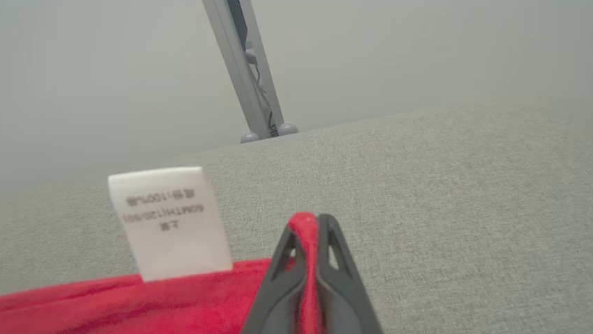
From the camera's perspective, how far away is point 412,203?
0.23 metres

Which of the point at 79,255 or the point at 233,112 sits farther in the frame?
the point at 233,112

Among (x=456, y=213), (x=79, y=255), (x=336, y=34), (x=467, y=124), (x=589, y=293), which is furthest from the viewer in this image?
(x=336, y=34)

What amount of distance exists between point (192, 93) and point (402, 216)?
51.0cm

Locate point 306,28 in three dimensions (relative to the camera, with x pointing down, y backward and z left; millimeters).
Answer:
(-224, -577, -17)

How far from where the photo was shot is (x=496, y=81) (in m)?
0.61

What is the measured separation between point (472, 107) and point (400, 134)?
0.290ft

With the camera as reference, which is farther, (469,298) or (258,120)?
(258,120)

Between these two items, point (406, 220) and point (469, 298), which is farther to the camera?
point (406, 220)

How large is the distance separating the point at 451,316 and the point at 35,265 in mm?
296

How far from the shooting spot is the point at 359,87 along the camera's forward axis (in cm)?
62.6

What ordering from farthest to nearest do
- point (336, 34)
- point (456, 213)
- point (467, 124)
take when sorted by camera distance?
point (336, 34)
point (467, 124)
point (456, 213)

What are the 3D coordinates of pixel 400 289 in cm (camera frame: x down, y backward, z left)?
(6.5, -17.6, -5.5)

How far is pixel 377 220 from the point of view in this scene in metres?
0.22

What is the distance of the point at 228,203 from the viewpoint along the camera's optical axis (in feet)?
0.91

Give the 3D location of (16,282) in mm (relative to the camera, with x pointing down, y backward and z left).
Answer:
(85, -248, 207)

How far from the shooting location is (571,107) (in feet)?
1.03

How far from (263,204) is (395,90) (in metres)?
0.45

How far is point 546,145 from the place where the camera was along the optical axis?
0.856 feet

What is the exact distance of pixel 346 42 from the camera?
0.58 m

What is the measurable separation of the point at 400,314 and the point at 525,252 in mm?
81

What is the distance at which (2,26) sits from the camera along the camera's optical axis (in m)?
0.57

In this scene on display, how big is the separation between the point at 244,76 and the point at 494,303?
1.794ft
